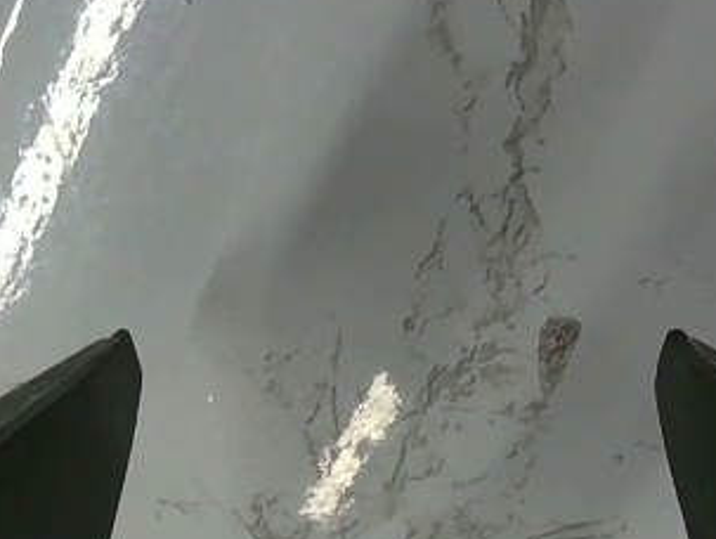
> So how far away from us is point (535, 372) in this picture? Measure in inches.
6.6in
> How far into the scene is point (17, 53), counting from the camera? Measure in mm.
160mm
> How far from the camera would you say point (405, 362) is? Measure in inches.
6.7in
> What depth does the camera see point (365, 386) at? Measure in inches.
6.8in
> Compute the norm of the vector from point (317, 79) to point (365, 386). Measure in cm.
5.7cm
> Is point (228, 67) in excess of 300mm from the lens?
no
